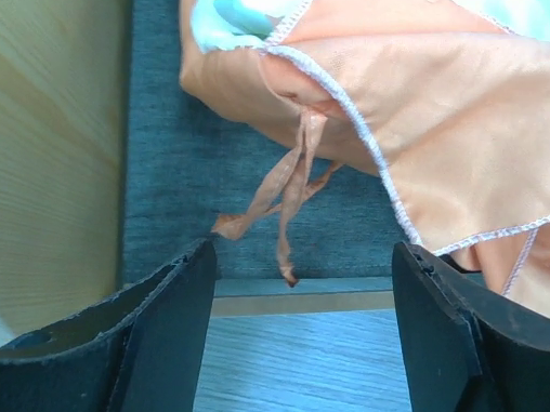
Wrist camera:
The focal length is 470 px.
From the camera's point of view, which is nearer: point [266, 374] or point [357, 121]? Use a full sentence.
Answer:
Measured from the camera, the closer of point [266, 374] and point [357, 121] is point [357, 121].
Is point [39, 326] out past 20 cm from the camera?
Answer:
No
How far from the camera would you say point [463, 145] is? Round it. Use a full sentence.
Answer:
The estimated depth of point [463, 145] from the camera is 16 cm.
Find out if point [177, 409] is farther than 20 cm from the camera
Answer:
No
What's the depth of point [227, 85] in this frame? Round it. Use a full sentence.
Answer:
From the viewpoint of this photo, point [227, 85] is 14 cm away.
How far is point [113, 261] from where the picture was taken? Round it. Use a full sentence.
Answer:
The estimated depth of point [113, 261] from the camera is 25 cm.
